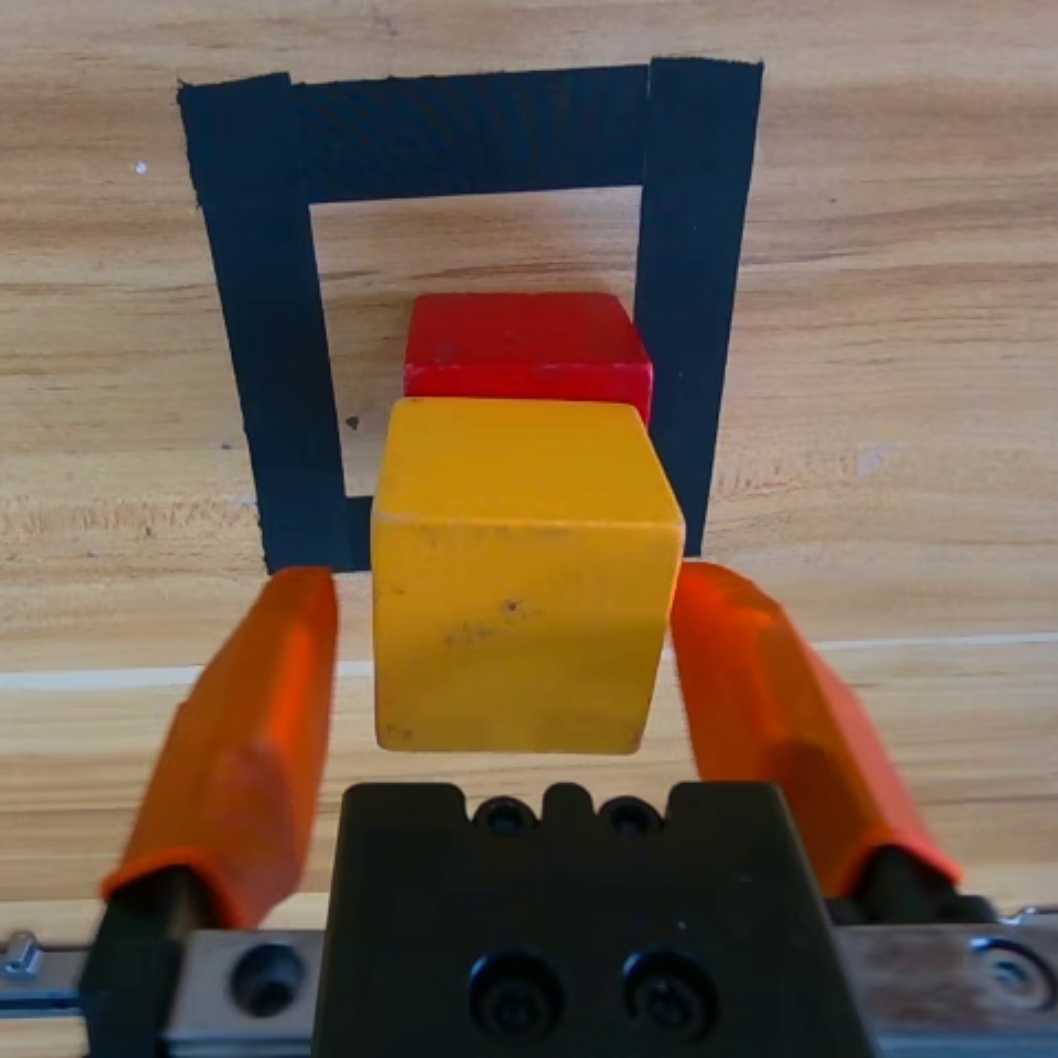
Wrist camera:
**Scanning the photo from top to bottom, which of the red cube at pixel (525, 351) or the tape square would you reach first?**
the tape square

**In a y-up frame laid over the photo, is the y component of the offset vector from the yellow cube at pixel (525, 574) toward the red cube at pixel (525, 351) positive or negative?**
positive

